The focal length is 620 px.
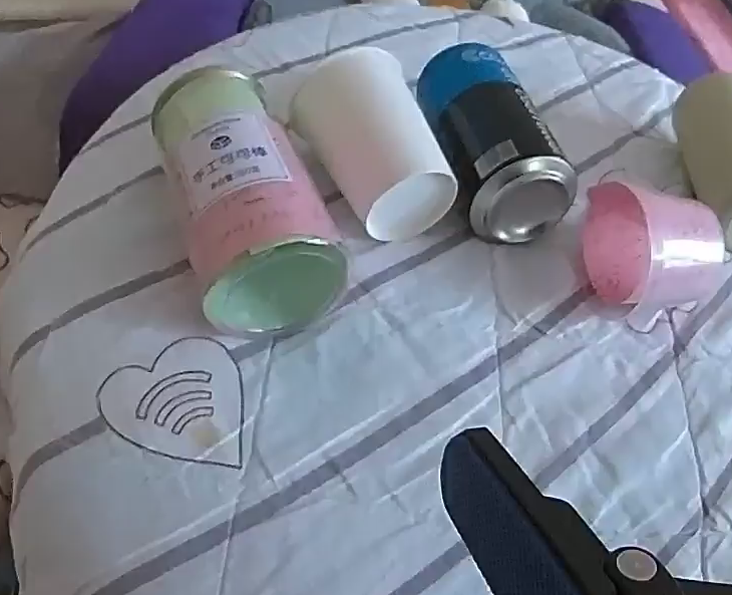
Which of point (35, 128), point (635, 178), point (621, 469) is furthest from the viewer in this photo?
point (35, 128)

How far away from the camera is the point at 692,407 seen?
0.935 feet

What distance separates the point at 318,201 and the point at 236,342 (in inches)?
2.87

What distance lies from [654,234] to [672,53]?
0.724 m

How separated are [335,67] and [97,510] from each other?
24.4 centimetres

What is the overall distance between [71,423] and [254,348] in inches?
3.44

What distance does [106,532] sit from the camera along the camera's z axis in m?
0.214

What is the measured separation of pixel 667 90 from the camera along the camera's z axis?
47.1 cm

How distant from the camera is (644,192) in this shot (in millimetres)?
285

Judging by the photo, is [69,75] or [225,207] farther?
[69,75]

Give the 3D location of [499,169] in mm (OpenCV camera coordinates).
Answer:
(69, -62, 301)

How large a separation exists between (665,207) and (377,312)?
0.515 ft

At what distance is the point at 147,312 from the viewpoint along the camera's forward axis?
276 millimetres

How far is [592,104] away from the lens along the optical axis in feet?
1.447

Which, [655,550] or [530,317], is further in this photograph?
[530,317]

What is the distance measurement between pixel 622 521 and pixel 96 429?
23.2cm

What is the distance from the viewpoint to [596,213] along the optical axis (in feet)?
1.036

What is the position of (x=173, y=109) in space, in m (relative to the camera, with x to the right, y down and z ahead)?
(-0.094, -0.095, 0.290)

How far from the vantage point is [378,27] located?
18.44 inches

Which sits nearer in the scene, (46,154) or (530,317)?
(530,317)

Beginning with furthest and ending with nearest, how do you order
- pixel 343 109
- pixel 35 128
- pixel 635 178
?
pixel 35 128 > pixel 635 178 > pixel 343 109

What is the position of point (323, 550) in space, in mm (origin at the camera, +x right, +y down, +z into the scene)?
(-12, 96, 223)

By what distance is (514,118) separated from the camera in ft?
1.031
